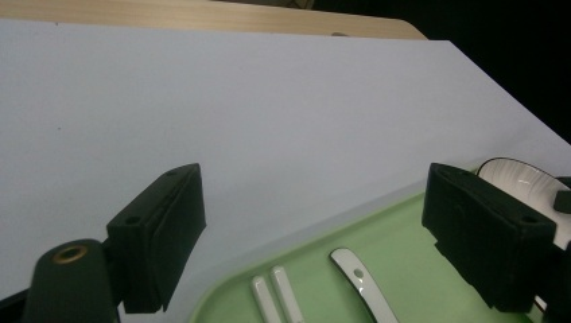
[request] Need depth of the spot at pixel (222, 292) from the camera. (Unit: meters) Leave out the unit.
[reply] 0.147
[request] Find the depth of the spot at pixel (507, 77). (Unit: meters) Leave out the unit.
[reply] 1.004
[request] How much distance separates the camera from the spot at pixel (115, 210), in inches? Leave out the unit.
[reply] 6.4
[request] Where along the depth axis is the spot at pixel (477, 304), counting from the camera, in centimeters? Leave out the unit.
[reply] 20.4
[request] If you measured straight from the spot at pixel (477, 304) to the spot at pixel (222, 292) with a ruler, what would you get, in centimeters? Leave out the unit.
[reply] 18.0
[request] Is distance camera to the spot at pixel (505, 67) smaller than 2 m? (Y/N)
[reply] Y.
